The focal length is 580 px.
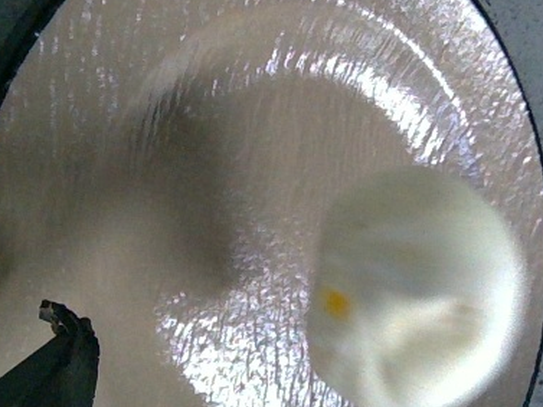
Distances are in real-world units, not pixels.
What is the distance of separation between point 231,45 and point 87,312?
3.36 inches

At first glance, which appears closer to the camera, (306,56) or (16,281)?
(16,281)

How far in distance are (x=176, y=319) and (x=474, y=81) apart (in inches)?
5.60

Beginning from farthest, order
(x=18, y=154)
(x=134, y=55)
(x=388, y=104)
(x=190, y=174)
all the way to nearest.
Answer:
(x=388, y=104) > (x=190, y=174) > (x=134, y=55) > (x=18, y=154)

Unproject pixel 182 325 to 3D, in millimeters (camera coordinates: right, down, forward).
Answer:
(-26, 35, 166)

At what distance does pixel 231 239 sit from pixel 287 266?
2.3cm

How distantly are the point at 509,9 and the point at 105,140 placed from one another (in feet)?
0.811

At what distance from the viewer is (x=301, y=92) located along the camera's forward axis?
0.631 ft

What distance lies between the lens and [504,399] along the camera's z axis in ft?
0.718

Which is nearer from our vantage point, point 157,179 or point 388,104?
point 157,179

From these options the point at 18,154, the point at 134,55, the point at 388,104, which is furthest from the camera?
the point at 388,104

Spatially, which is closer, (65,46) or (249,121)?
(65,46)

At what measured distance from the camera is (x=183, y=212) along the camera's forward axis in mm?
168

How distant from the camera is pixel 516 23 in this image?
12.16 inches

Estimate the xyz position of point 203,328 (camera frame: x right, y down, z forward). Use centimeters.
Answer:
(-2.0, 3.7, 17.0)

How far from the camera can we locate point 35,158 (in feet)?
0.414

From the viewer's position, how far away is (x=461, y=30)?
0.688ft

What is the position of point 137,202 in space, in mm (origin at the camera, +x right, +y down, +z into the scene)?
(-36, 0, 157)

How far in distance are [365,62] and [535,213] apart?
9.9 cm

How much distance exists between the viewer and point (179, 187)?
0.167 meters

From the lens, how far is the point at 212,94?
17.1 cm

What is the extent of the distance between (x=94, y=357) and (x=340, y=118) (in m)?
0.130

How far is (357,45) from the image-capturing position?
19.7cm
